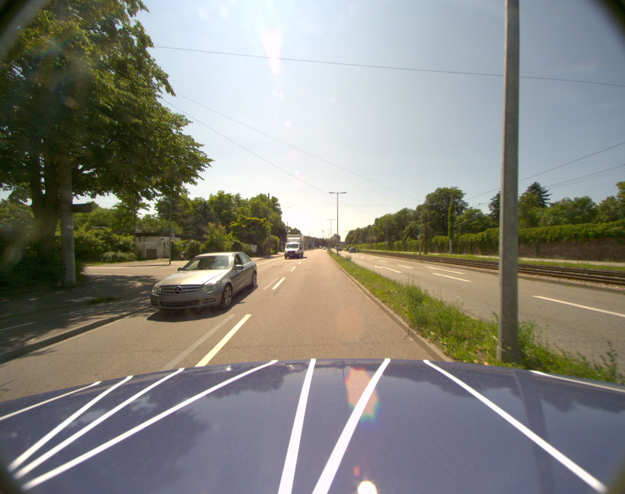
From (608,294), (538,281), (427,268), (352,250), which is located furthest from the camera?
(352,250)

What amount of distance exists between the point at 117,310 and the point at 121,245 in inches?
985

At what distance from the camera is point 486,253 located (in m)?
30.8

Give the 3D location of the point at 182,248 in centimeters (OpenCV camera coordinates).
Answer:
(-1628, -16, 2715)

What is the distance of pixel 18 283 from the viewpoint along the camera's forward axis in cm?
718

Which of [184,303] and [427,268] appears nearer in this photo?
[184,303]

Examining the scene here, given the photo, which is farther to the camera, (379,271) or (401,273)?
(379,271)

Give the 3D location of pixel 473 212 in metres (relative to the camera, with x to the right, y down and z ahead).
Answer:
(28.19, -6.46, 38.80)

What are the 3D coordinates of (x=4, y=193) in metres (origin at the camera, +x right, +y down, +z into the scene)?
(-16.53, -2.99, 11.75)

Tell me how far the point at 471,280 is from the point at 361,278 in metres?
6.04

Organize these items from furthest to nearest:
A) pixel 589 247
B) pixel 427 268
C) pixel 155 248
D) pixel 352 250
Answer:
1. pixel 352 250
2. pixel 155 248
3. pixel 589 247
4. pixel 427 268

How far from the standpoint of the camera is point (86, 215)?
8.28m

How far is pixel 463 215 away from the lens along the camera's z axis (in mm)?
41455

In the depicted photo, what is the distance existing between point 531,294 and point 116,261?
3197 cm

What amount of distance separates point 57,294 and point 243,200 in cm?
7572

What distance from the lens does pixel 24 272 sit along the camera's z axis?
7.85 metres

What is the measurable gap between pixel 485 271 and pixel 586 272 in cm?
507

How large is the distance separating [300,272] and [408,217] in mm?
66046

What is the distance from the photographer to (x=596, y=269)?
46.7ft

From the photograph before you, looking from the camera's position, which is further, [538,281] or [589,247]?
[589,247]

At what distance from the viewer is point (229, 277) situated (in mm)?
6249

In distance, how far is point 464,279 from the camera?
1134 centimetres

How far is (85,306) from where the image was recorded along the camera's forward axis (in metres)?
6.72
